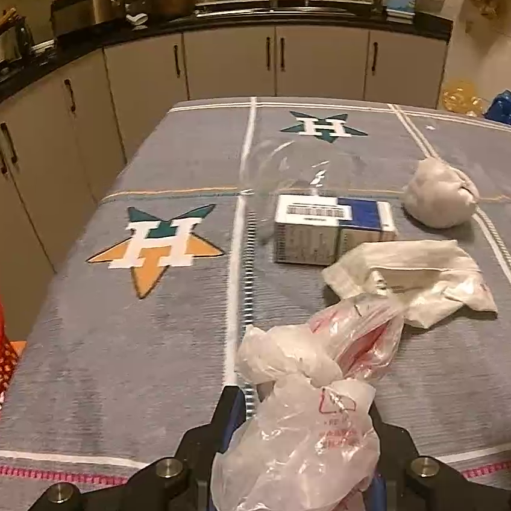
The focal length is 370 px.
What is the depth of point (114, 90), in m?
1.276
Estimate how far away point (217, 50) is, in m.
1.208
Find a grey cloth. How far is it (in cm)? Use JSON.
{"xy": [117, 372], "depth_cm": 18.6}
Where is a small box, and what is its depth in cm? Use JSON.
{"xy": [318, 230], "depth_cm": 23.0}
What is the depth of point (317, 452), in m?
0.082
